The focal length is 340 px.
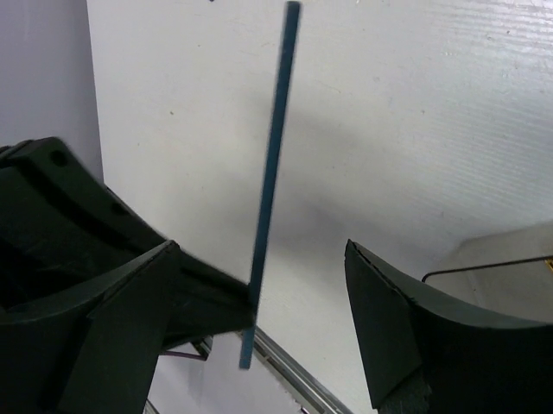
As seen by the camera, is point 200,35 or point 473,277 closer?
point 473,277

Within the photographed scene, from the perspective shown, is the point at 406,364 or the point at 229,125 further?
the point at 229,125

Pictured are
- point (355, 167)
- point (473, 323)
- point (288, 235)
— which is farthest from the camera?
point (288, 235)

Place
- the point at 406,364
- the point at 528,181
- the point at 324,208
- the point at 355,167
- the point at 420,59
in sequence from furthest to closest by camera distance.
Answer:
the point at 324,208
the point at 355,167
the point at 420,59
the point at 528,181
the point at 406,364

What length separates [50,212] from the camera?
13.0 cm

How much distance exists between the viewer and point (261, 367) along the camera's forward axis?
1.410 ft

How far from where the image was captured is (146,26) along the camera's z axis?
42.1cm

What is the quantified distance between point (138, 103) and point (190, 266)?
409 mm

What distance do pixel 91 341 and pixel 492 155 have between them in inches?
8.65

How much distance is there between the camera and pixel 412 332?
0.078 metres

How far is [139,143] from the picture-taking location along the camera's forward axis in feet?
1.702

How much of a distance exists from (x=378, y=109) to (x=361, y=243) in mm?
107

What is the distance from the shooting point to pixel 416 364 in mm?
76

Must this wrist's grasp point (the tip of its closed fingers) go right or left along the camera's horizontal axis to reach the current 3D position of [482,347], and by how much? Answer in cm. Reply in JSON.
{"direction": "right", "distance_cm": 3.8}

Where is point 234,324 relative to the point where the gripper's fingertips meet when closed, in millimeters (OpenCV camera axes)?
(-14, 38, 13)

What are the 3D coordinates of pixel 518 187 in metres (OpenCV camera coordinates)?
(0.140, -0.014, 0.194)

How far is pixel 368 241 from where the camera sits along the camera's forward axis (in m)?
0.275

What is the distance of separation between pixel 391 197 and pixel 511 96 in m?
0.096

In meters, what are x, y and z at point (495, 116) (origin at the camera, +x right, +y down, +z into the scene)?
(0.126, -0.056, 0.193)

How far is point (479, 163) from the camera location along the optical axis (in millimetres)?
205

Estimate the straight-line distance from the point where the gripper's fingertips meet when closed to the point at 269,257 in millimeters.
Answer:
221

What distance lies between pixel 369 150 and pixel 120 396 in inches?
8.66

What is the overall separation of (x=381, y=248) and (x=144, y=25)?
0.397 meters

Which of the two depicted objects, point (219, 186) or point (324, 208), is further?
point (219, 186)

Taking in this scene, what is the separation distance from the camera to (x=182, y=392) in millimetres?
667

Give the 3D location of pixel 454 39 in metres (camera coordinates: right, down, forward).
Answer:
(0.105, -0.102, 0.198)

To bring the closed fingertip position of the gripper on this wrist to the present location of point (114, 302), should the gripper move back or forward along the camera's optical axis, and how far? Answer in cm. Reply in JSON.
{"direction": "back", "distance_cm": 6.2}
